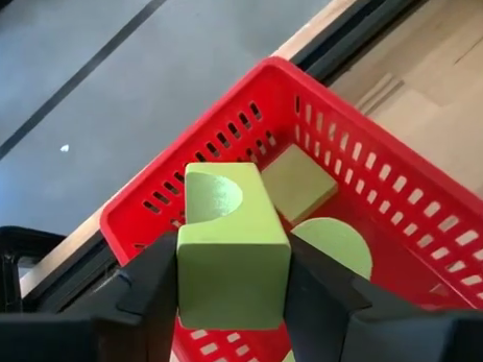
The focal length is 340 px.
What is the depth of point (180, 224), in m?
0.190
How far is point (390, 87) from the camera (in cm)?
18.3
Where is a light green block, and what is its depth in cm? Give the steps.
Position in the image: (225, 235)
Edge pixels: (176, 246), (290, 246)
Size in the image = 290 - 176 = 114 px
True size ≈ 3.0 cm
Distance from the camera = focal length * true size / size in the image = 340 * 3.0 / 114 = 8.9 cm
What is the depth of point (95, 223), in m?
0.225
